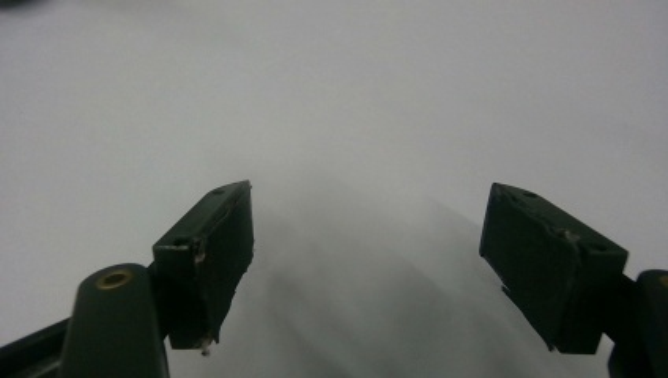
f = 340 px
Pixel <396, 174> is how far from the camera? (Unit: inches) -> 6.5
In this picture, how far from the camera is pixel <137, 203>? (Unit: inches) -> 5.9
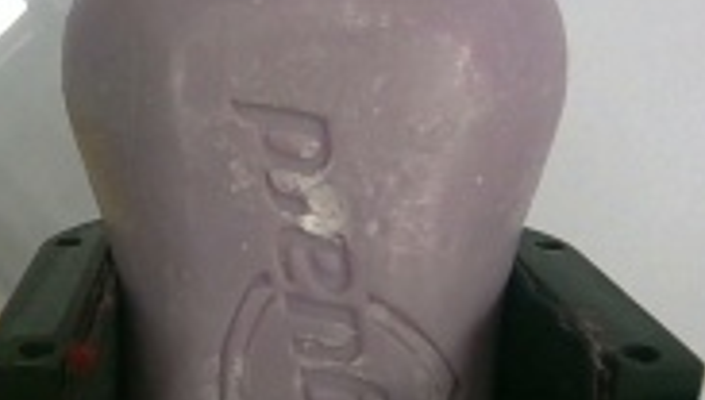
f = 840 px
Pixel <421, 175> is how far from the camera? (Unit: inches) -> 2.8
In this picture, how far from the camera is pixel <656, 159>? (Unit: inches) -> 8.0
